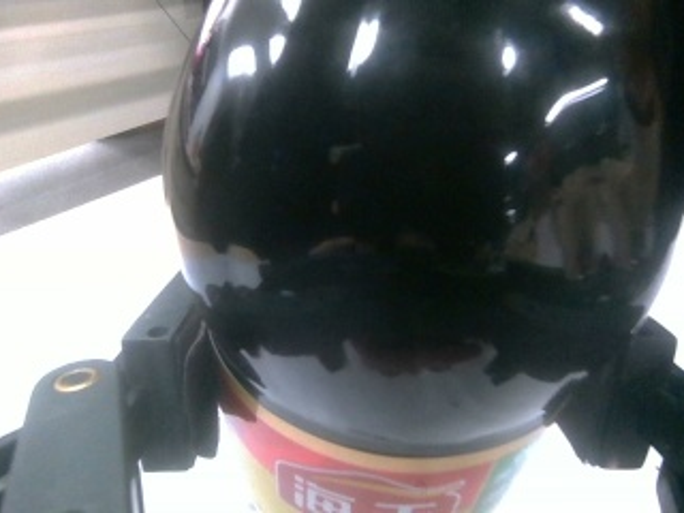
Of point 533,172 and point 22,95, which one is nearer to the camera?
point 533,172

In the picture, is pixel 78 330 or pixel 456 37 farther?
pixel 78 330

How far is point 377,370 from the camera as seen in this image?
0.187 feet

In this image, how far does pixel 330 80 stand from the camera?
1.79 inches

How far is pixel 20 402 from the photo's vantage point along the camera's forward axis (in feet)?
0.652

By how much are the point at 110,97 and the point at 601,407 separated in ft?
5.151

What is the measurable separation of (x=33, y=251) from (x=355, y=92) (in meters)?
0.344

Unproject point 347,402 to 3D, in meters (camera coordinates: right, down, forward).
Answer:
(0.001, 0.019, 0.062)

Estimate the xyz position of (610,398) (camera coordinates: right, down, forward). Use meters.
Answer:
(0.043, 0.023, 0.075)

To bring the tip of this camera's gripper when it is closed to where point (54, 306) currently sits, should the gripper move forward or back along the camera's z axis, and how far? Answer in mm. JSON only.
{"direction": "forward", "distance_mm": 134}

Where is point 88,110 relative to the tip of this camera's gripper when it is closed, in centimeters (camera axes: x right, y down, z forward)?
(-74.9, -43.5, 121.3)

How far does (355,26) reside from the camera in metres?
0.045

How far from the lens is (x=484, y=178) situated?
45 mm

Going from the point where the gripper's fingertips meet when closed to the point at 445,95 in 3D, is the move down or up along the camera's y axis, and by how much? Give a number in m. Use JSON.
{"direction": "up", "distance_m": 0.022}

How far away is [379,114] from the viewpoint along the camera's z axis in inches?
1.77

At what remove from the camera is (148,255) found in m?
0.288

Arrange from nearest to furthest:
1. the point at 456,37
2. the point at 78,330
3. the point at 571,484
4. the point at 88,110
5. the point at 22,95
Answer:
1. the point at 456,37
2. the point at 571,484
3. the point at 78,330
4. the point at 22,95
5. the point at 88,110

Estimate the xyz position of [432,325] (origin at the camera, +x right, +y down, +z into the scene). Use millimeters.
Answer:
(10, 8, 53)

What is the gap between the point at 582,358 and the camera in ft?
0.197

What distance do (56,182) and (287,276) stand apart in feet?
6.105

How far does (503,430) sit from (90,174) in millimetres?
1893

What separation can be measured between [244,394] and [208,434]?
0.65 inches

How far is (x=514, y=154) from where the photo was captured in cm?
4.5

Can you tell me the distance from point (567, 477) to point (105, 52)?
151.1 centimetres

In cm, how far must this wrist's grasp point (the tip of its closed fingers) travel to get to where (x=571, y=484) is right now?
14.3

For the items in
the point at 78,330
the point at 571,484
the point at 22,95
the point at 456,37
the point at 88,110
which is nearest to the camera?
the point at 456,37
